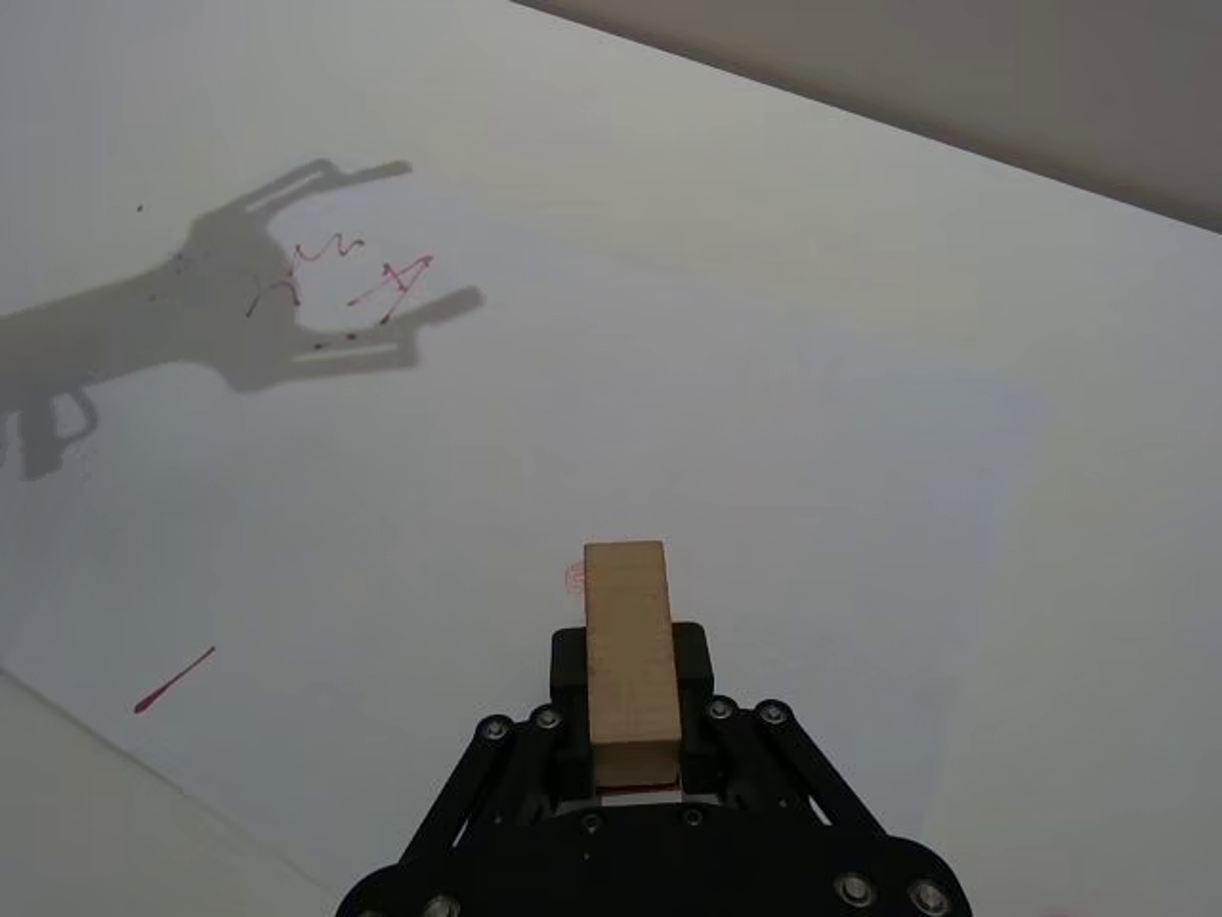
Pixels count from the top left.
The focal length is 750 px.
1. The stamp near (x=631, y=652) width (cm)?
about 1.8 centimetres
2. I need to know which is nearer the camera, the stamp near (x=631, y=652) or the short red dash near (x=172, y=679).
the stamp
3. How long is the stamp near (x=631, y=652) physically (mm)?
about 51 millimetres
